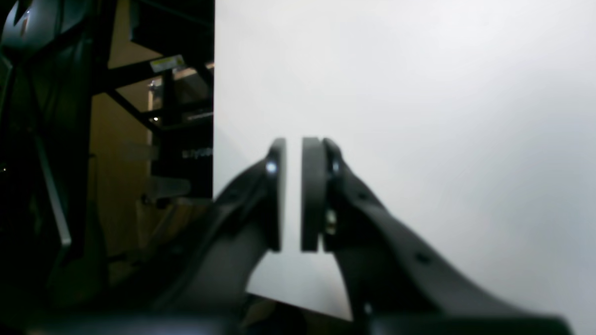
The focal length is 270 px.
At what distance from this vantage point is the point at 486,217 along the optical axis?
0.18m

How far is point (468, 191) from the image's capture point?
7.50 inches

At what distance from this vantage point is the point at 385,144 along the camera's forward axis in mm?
226

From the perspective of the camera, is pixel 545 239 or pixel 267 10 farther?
pixel 267 10

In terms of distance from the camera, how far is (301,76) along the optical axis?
11.00 inches

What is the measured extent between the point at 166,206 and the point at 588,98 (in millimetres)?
1151

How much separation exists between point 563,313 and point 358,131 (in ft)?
0.59

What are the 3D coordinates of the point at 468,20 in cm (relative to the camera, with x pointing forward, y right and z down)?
(19.8, 12.5, -10.8)

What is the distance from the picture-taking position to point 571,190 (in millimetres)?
161

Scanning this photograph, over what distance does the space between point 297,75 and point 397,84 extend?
104 millimetres

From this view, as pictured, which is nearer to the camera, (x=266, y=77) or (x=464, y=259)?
(x=464, y=259)

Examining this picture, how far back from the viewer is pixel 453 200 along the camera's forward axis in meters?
0.20

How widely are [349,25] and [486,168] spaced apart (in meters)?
0.17

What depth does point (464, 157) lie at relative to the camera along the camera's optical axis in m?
0.19

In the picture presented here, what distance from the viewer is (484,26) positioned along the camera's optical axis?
0.19 meters

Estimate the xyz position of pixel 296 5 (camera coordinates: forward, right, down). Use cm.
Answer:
(28.9, -0.2, -17.3)

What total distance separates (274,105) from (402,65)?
13.5 cm

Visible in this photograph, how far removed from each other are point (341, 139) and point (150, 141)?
113.9 cm

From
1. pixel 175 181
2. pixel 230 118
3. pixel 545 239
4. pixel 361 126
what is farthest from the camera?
pixel 175 181

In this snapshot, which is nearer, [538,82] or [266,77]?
[538,82]

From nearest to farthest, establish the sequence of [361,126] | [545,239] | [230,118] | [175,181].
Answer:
[545,239], [361,126], [230,118], [175,181]

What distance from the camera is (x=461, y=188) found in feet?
0.63

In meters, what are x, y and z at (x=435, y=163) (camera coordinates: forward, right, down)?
(0.204, 0.104, -0.003)
